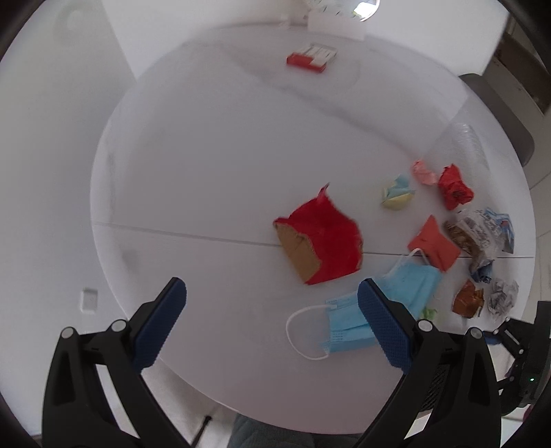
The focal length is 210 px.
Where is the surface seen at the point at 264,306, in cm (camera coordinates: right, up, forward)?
(-0.8, -8.6, 21.3)

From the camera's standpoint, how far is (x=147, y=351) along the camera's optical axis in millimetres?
63

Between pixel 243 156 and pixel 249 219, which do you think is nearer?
pixel 249 219

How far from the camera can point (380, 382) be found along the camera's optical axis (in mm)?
173

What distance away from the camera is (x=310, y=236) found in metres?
0.237

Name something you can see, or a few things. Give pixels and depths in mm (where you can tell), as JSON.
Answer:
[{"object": "orange-red paper", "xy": [434, 244], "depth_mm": 203}, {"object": "red crumpled ball", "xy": [455, 186]}, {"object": "silver foil wad", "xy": [503, 296]}, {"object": "round white table", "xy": [214, 165], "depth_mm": 275}, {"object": "yellow-blue wad", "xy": [398, 193], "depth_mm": 231}, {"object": "red-white box", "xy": [312, 58], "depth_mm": 351}]

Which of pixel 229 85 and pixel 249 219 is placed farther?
pixel 229 85

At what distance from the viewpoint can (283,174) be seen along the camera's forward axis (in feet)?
0.875

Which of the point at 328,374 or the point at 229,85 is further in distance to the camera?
the point at 229,85

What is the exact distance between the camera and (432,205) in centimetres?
24.8

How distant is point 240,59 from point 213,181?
35.5 centimetres

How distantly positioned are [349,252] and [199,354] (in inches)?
7.75

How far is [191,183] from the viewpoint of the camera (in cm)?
26.7

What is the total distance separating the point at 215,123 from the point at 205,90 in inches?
4.46

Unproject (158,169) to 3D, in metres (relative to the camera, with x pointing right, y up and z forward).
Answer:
(-0.169, 0.083, 0.278)

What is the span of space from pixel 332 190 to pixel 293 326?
0.168 meters

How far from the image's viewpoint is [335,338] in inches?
6.89

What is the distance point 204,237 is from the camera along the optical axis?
0.240m
